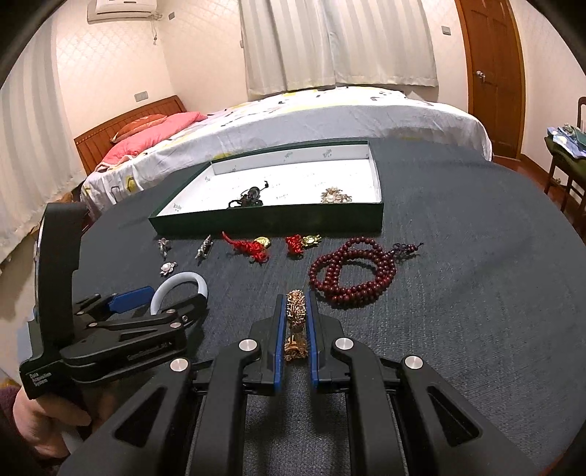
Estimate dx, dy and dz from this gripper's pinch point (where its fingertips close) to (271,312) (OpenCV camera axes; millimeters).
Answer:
(-21, 18, 47)

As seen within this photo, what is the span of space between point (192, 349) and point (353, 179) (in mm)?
297

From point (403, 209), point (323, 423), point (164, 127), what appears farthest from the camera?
point (164, 127)

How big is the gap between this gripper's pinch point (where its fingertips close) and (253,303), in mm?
70

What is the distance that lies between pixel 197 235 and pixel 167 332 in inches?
7.81

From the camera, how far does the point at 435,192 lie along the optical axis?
255 mm

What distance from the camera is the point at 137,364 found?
9.1cm

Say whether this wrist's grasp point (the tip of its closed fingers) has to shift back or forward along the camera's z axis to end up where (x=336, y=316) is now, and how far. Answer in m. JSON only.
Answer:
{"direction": "forward", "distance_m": 0.033}

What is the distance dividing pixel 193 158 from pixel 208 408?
814 millimetres

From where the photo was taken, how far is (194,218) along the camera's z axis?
0.27 meters

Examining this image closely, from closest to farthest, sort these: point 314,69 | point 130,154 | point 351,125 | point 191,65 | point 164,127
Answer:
point 351,125, point 130,154, point 164,127, point 314,69, point 191,65

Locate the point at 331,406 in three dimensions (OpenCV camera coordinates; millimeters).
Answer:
(22, 99, 112)

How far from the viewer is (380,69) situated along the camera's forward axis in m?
1.29

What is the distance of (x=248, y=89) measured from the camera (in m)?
1.69

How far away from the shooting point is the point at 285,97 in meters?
1.33

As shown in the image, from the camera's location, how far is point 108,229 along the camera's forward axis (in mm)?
407

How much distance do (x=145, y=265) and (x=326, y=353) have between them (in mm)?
289

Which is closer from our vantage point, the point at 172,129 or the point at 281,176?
the point at 281,176

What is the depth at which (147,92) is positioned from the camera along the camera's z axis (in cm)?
142.7

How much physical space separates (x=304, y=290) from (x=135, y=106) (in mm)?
2304

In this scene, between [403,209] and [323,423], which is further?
[403,209]

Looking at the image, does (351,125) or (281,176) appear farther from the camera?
(351,125)

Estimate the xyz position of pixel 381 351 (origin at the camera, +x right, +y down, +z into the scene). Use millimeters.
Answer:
(58, 72, 132)

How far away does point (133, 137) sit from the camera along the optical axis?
3.480ft

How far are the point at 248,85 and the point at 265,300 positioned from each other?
2.15m

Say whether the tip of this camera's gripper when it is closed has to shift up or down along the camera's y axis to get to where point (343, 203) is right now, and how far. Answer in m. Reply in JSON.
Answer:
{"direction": "up", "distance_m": 0.077}

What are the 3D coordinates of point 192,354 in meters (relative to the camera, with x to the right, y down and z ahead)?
(-0.086, 0.090, 0.155)
